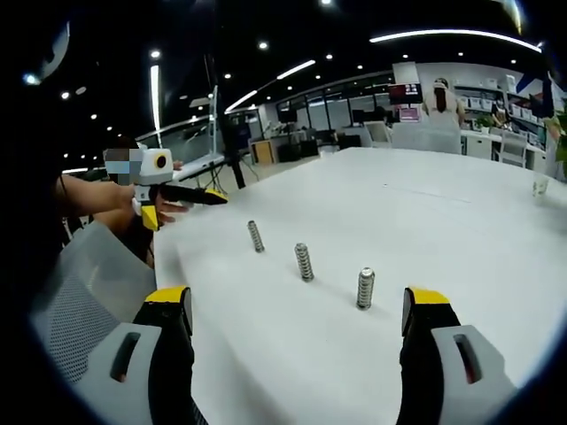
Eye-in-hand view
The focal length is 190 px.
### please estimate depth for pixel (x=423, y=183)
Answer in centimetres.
43.9 centimetres

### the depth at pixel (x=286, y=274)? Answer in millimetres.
260 millimetres

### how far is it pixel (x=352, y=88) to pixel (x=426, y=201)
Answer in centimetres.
615.7 centimetres

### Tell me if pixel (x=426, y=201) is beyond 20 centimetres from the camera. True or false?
True

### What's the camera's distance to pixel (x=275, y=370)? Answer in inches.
5.1 inches

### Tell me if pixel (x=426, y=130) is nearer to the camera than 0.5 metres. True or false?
False

